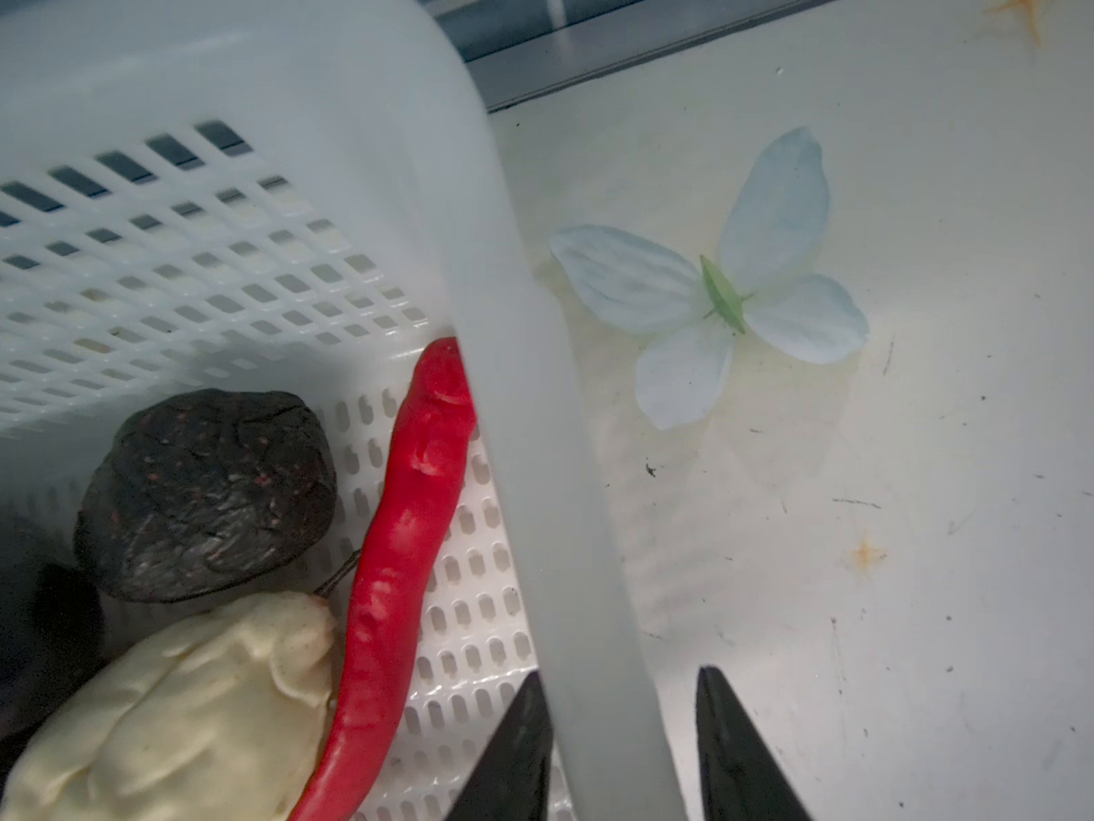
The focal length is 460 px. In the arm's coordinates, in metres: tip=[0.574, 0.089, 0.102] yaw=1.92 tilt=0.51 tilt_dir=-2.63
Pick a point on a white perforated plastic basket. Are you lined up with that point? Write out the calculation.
White perforated plastic basket: pixel (228, 212)
Going straight down, the gripper lands at: (631, 577)
Gap right in the picture ≈ -0.089 m
Gap up in the picture ≈ 0.098 m
Picture right, in the arm's axes = (cos(yaw), sin(yaw)) = (cos(1.92), sin(1.92)) = (-0.342, 0.940)
Picture up, in the arm's axes = (-sin(yaw), cos(yaw)) = (-0.940, -0.342)
Move = gap right · picture right + gap up · picture up = -0.089 · (-0.342, 0.940) + 0.098 · (-0.940, -0.342) = (-0.062, -0.117) m
New position = tip + move = (0.574, 0.089) + (-0.062, -0.117) = (0.512, -0.028) m
Distance to move = √((-0.062)² + (-0.117)²) = 0.132 m
Lined up (within 0.02 m)? 0.132 ≥ 0.02, so no
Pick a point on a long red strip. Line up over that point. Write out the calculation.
Long red strip: pixel (437, 417)
Going straight down, the gripper lands at: (631, 577)
Gap right in the picture ≈ -0.063 m
Gap up in the picture ≈ 0.056 m
Picture right, in the arm's axes = (cos(yaw), sin(yaw)) = (cos(1.92), sin(1.92)) = (-0.342, 0.940)
Picture up, in the arm's axes = (-sin(yaw), cos(yaw)) = (-0.940, -0.342)
Move = gap right · picture right + gap up · picture up = -0.063 · (-0.342, 0.940) + 0.056 · (-0.940, -0.342) = (-0.031, -0.078) m
New position = tip + move = (0.574, 0.089) + (-0.031, -0.078) = (0.543, 0.011) m
Distance to move = √((-0.031)² + (-0.078)²) = 0.084 m
Lined up already (within 0.02 m)? 0.084 ≥ 0.02, so no
